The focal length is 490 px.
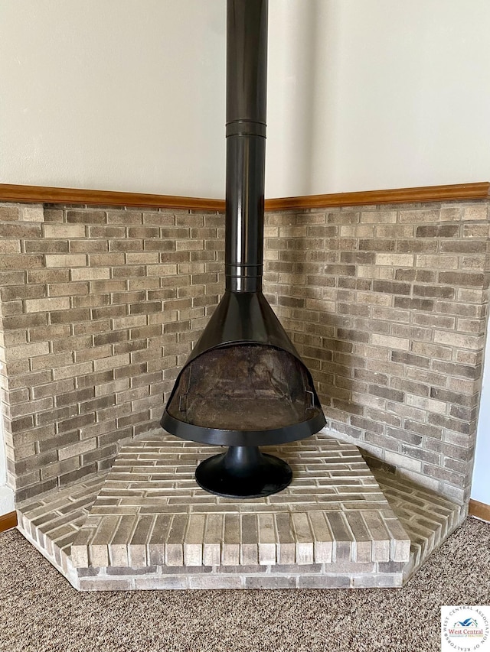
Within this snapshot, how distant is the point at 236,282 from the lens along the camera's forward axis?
205 centimetres

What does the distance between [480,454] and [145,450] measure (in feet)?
4.82

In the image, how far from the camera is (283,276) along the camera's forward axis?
2.67 meters

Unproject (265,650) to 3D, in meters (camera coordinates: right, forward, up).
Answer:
(0.06, 1.45, -0.96)

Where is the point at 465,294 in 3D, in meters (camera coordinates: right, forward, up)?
(0.89, 1.97, 0.13)

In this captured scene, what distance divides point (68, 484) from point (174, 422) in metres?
0.68

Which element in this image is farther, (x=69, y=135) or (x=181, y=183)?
(x=181, y=183)

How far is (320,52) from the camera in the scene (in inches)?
93.8

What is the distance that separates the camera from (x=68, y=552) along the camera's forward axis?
1740mm

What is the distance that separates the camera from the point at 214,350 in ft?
6.61

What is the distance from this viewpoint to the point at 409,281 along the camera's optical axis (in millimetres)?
2145

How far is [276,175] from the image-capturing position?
104 inches

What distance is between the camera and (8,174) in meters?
1.87

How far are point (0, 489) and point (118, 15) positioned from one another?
6.78 feet

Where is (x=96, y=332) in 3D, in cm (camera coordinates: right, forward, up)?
(-67, 222, -3)

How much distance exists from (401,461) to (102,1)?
240 cm

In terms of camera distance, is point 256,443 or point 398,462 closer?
point 256,443

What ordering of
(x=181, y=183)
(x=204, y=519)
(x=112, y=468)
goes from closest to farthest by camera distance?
1. (x=204, y=519)
2. (x=112, y=468)
3. (x=181, y=183)

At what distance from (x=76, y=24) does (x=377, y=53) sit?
128cm

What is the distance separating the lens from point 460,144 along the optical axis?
76.8 inches

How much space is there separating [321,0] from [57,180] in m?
1.52

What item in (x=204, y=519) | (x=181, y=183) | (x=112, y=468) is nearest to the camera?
(x=204, y=519)
